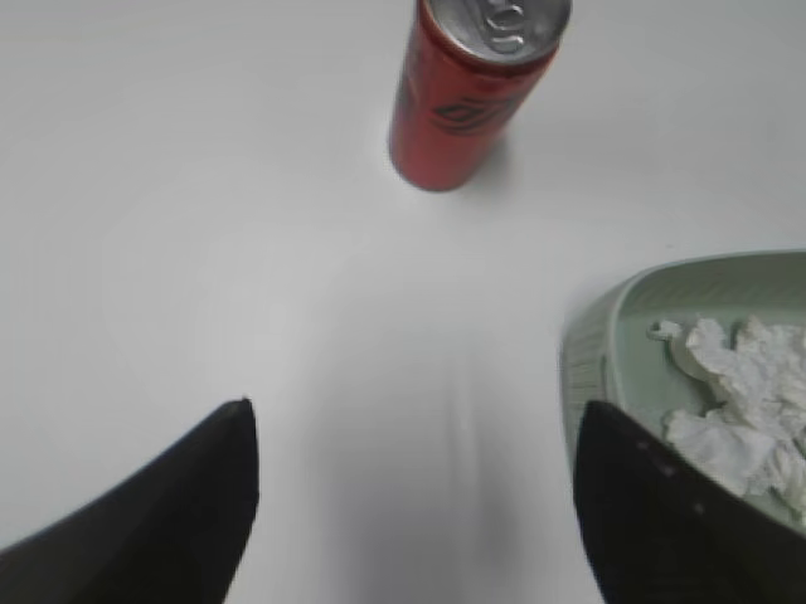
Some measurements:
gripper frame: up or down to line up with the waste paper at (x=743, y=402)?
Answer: It's down in the gripper's frame.
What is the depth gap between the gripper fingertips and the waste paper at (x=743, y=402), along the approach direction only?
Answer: The waste paper at (x=743, y=402): 21 cm.
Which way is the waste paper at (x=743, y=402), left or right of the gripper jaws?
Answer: Should be right.
